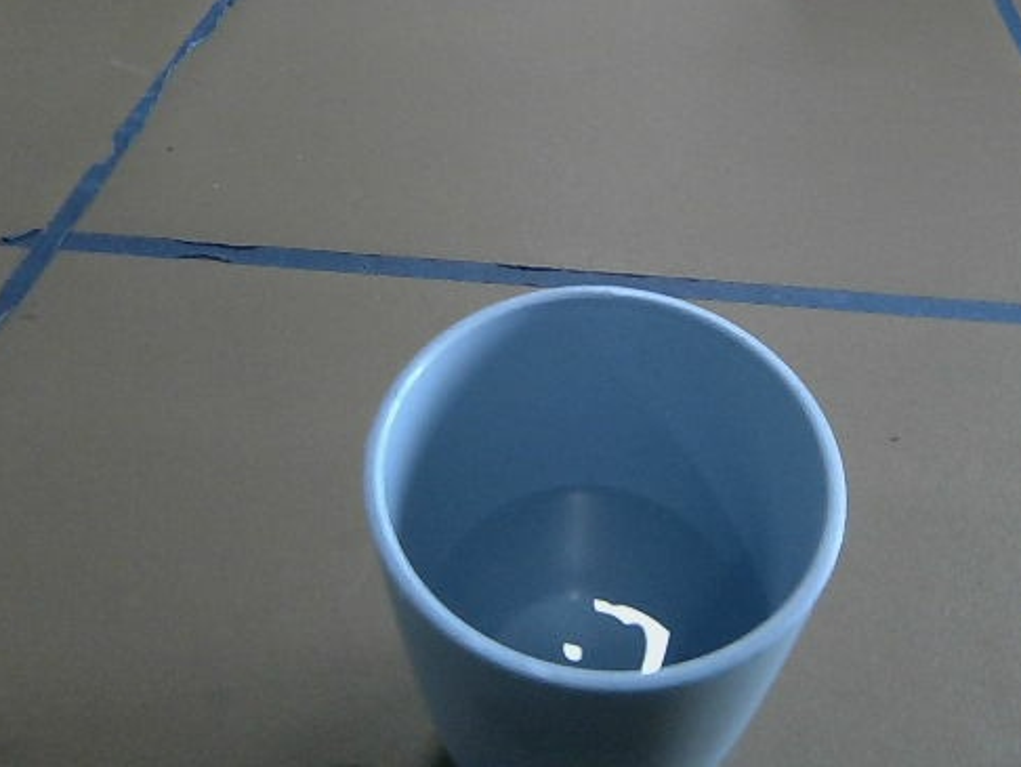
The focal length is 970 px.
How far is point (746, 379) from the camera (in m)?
0.184
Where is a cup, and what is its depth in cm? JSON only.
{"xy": [603, 484], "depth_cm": 22.1}
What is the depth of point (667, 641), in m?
0.231
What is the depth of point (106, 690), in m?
0.228
